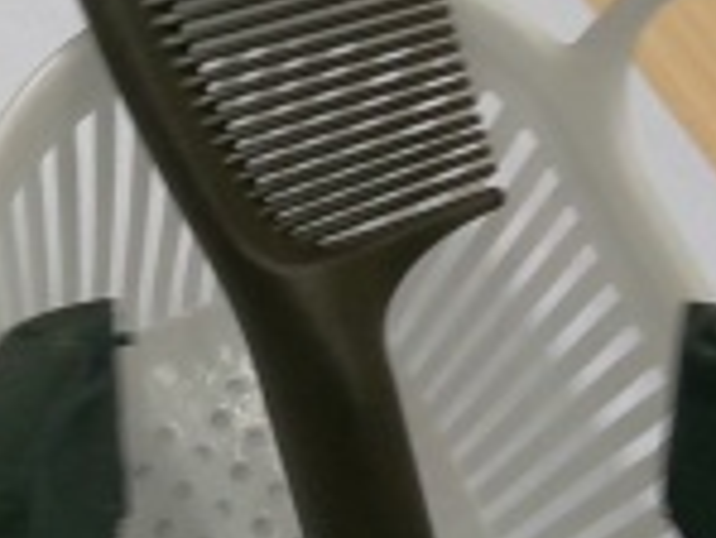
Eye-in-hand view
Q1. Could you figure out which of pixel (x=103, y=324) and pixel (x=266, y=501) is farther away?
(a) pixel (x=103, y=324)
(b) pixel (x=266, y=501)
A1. b

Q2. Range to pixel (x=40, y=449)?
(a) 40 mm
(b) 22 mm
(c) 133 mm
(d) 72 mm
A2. d

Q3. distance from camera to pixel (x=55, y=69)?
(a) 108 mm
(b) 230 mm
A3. a

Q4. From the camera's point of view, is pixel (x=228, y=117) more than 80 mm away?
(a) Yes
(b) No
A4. a

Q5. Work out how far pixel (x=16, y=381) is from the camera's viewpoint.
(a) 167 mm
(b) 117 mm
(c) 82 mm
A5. c

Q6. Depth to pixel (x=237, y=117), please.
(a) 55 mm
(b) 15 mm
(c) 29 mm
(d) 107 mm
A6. d

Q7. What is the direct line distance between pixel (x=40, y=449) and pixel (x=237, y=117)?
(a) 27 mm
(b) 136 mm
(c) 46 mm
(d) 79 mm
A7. c

